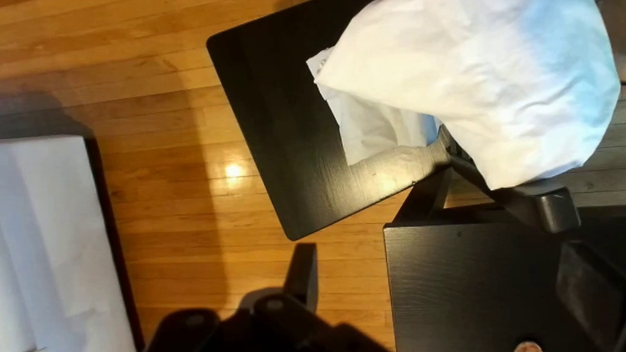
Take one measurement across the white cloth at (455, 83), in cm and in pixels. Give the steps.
Real size ≈ 28.9 cm
Edges: (316, 83), (620, 83)
Size in the image = 620 - 316 = 304 px
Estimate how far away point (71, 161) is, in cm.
155.5
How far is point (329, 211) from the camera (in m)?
1.035
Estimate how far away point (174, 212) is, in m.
1.711
